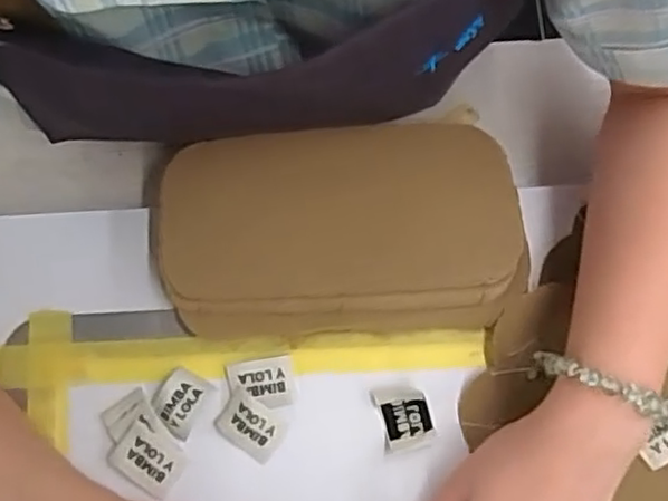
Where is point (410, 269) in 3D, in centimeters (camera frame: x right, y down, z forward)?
(4.2, 1.0, 40.2)

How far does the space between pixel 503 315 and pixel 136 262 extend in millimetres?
213

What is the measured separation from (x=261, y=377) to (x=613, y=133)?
238 mm

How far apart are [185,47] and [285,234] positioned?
12.3 centimetres

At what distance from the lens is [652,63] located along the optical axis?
34.0 centimetres

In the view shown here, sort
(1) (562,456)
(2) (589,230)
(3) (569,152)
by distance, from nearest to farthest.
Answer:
(1) (562,456), (2) (589,230), (3) (569,152)

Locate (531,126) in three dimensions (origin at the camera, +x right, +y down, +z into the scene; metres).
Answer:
(0.124, -0.078, 0.460)

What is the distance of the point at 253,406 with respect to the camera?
0.41 m

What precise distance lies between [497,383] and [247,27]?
23.1 cm

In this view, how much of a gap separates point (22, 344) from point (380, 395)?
205 millimetres

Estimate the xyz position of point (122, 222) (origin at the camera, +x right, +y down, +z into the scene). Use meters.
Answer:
(-0.126, -0.017, 0.435)

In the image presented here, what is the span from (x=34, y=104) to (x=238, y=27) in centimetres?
10.7

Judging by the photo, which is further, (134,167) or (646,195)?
(134,167)

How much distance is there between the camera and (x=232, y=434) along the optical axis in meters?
0.41

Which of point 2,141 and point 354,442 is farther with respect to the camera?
point 2,141

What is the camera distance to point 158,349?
1.383 feet

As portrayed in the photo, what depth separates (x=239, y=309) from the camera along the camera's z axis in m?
0.40

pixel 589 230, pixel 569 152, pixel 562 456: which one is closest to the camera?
pixel 562 456

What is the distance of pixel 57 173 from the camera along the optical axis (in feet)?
1.54

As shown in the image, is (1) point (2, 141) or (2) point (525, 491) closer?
(2) point (525, 491)

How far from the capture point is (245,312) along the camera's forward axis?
15.91 inches

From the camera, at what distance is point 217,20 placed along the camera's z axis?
327mm

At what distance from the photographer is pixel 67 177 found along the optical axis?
469 millimetres
